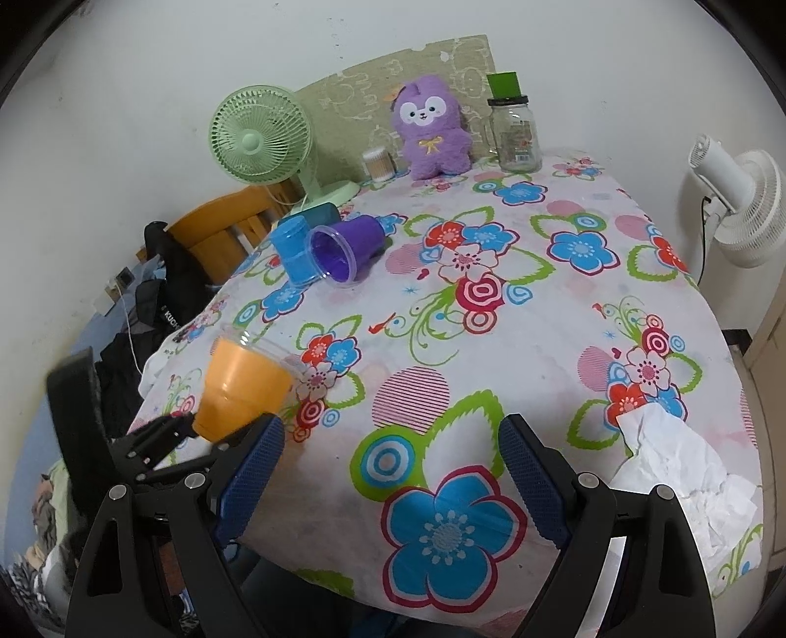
Question: Reading the photo row by row from the bottom, which of the purple cup at (x=345, y=247) or the orange cup at (x=246, y=380) would you reach first?
1) the orange cup
2) the purple cup
Answer: 1

Question: A robot reported the orange cup at (x=246, y=380) as the more distant object compared with the green fan. Was that report accurate?
1) yes
2) no
Answer: 2

